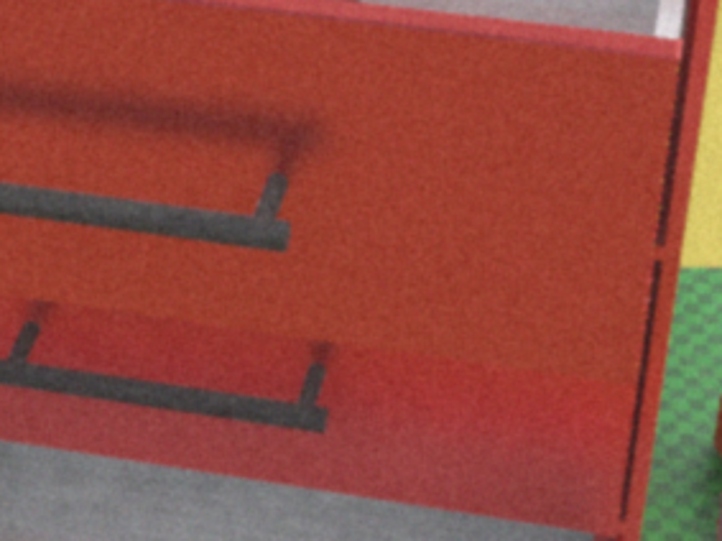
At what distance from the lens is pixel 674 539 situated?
1.176 m

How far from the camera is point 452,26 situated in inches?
28.72

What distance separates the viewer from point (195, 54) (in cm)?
75.2

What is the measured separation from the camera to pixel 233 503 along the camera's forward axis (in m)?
1.174

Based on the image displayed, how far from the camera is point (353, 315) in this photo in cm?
80.9

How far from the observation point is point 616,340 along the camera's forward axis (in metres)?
0.793
